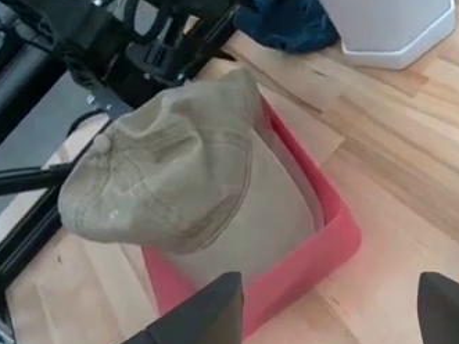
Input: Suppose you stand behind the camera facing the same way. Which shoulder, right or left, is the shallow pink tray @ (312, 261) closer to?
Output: right
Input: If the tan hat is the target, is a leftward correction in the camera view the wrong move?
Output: no
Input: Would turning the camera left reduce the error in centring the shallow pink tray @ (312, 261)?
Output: no
